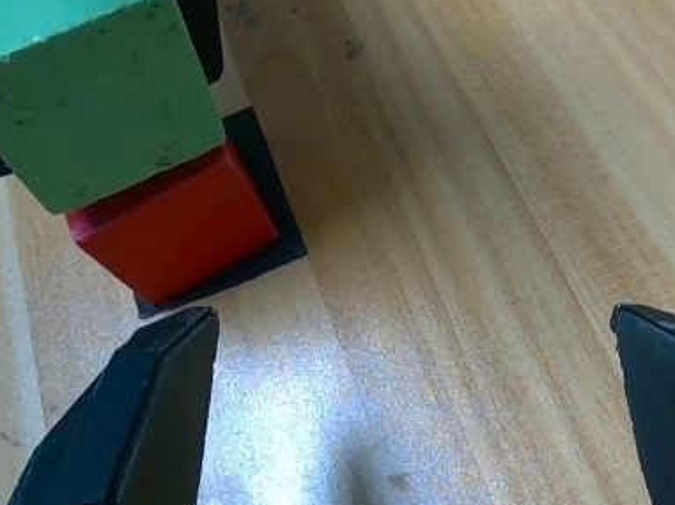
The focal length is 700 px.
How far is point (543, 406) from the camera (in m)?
0.159
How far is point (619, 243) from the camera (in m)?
0.171
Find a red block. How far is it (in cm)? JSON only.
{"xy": [176, 222], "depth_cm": 16.5}
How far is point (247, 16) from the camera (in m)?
0.227
